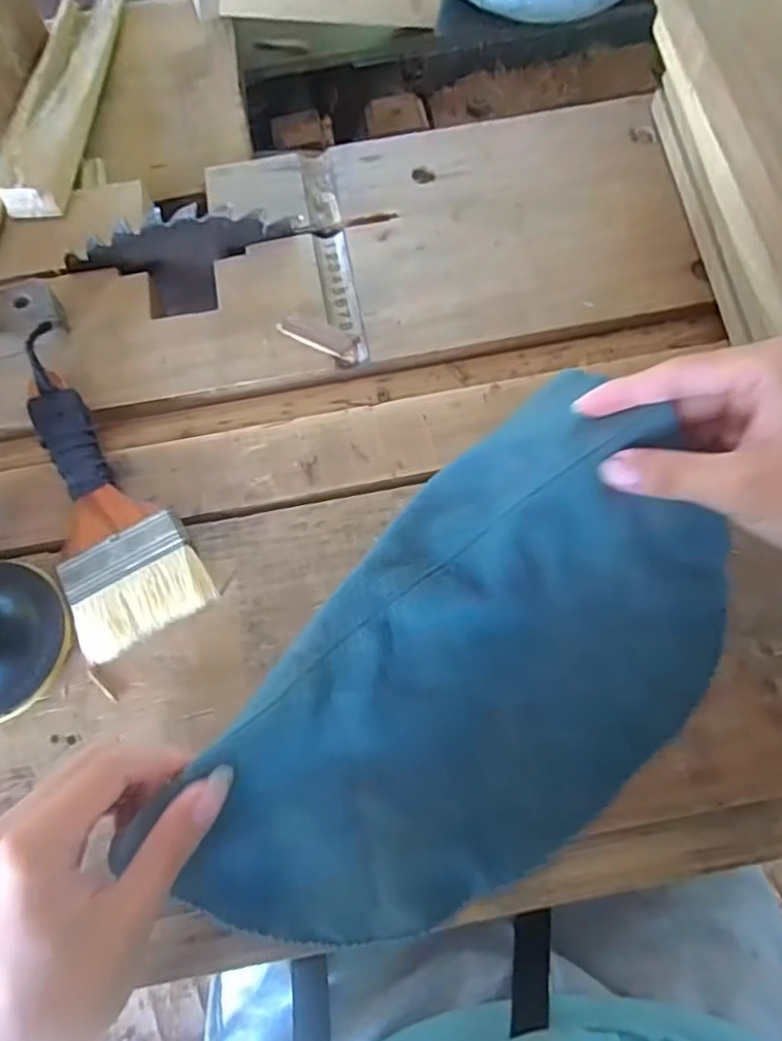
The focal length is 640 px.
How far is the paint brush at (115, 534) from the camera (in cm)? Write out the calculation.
Edge pixels: (30, 334), (190, 616)
Real span across the line of sight ≈ 18.8 cm
Span in pixels = √((190 - 30)² + (616 - 334)²) = 324 px
Depth = focal length · real span / span in pixels = 640 · 18.8 / 324 = 37.1 cm
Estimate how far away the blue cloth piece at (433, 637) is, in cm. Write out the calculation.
Edge pixels: (675, 408), (223, 921)
Real span across the line of sight ≈ 33.2 cm
Span in pixels = √((675 - 223)² + (921 - 408)²) = 684 px
Depth = focal length · real span / span in pixels = 640 · 33.2 / 684 = 31.1 cm
